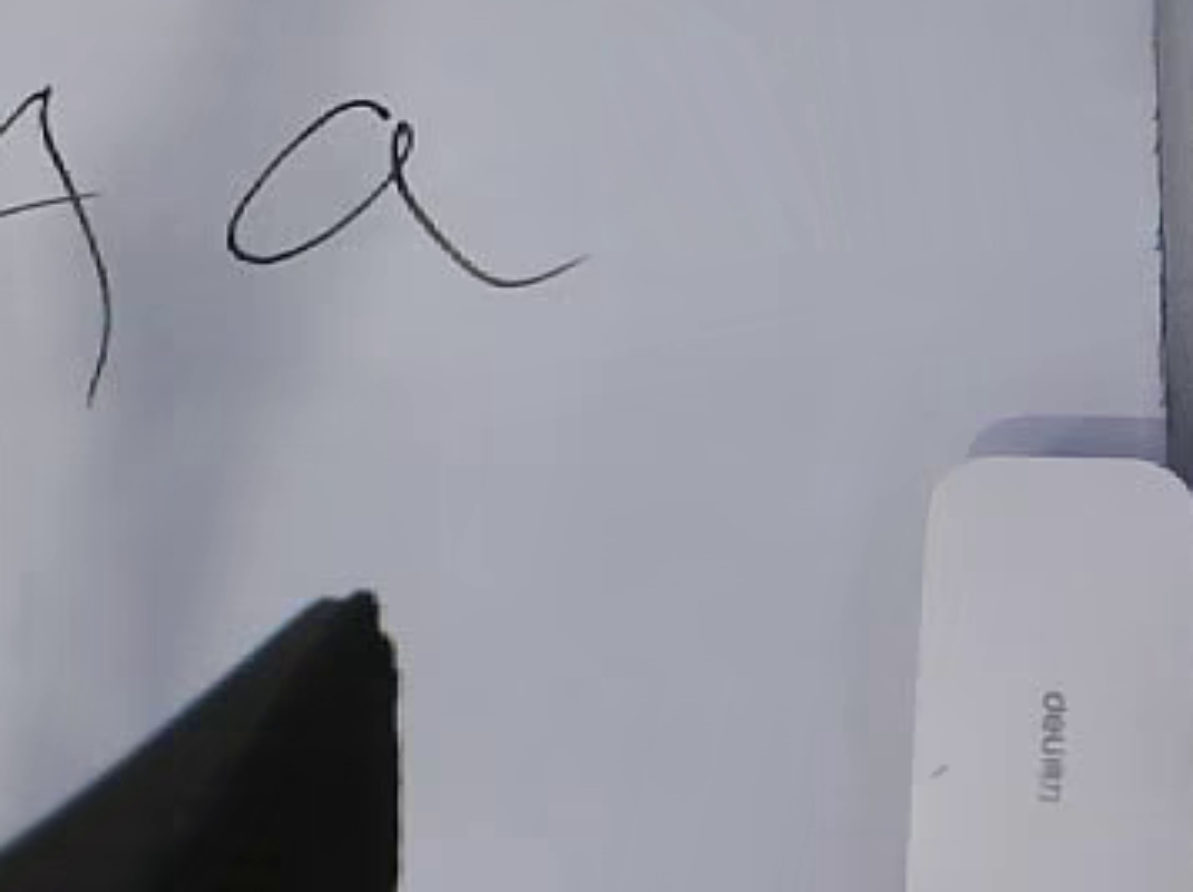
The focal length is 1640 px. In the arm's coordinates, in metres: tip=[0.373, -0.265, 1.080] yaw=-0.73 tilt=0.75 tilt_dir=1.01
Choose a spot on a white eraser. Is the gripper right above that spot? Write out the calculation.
White eraser: at (1061, 763)
Going straight down, the gripper lands at: (959, 811)
Offset right in the picture ≈ 0.022 m
Offset up in the picture ≈ 0.009 m
Picture right, in the arm's axes = (cos(yaw), sin(yaw)) = (cos(-0.73), sin(-0.73)) = (0.745, -0.667)
Picture up, in the arm's axes = (-sin(yaw), cos(yaw)) = (0.667, 0.745)
Move = offset right · picture right + offset up · picture up = 0.022 · (0.745, -0.667) + 0.009 · (0.667, 0.745) = (0.022, -0.008) m
New position = tip + move = (0.373, -0.265) + (0.022, -0.008) = (0.395, -0.273) m
Distance to move = √(0.022² + (-0.008)²) = 0.023 m
Lined up (within 0.02 m)? 0.023 ≥ 0.02, so no
